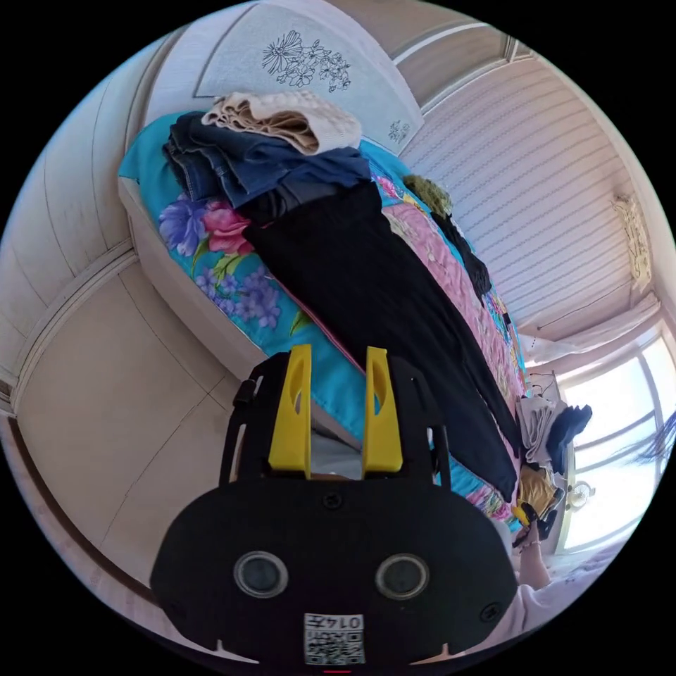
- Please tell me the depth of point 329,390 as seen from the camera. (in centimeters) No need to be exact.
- Around 32 centimeters
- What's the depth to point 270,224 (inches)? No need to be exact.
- Around 11 inches
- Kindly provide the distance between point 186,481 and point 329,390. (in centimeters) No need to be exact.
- Around 78 centimeters
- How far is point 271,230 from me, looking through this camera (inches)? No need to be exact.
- Around 10 inches
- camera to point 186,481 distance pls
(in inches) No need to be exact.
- Around 21 inches
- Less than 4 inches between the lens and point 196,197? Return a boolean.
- False
